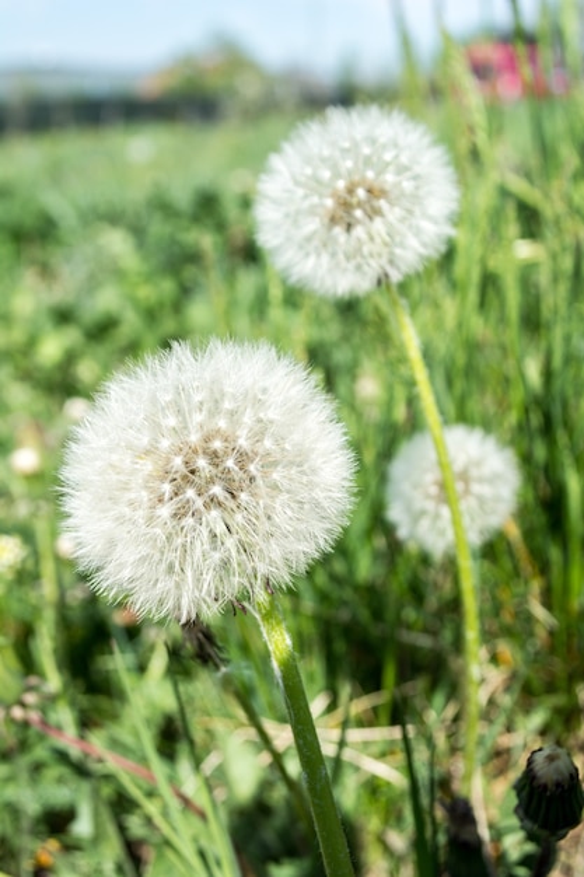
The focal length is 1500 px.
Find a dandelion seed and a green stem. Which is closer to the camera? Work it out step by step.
Dandelion seed: pixel (206, 481), depth ≈ 25.9 cm
Green stem: pixel (458, 538), depth ≈ 32.2 cm
Depths: 25.9 < 32.2
Closer: dandelion seed
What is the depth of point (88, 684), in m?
0.44
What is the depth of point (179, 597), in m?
0.26
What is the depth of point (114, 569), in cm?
25.9
